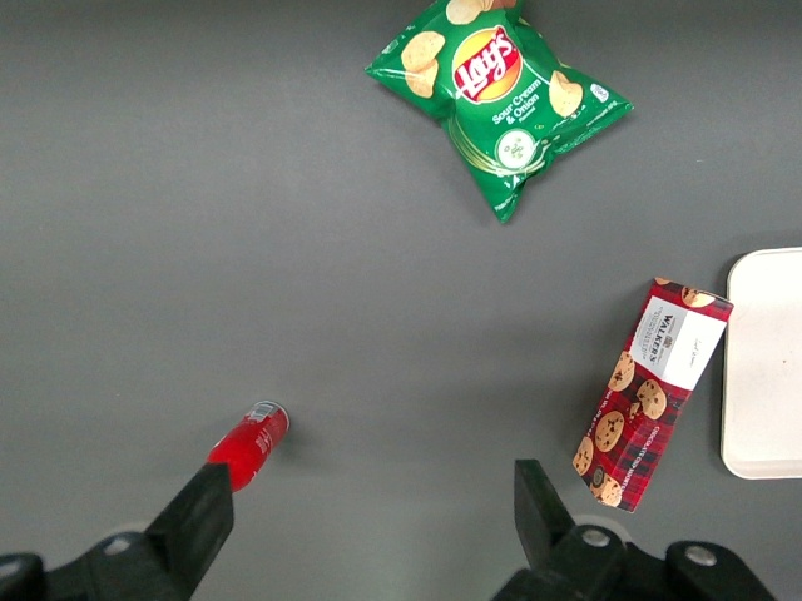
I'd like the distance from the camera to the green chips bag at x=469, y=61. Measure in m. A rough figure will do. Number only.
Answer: 0.46
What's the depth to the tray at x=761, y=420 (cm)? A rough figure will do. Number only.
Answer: 56
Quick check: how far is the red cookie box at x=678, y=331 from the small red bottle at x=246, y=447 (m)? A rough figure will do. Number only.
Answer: 0.44
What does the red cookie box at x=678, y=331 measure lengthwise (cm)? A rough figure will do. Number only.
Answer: 23
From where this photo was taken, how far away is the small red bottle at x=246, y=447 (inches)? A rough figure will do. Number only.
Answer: 19
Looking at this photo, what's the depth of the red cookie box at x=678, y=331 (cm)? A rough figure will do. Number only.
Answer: 46
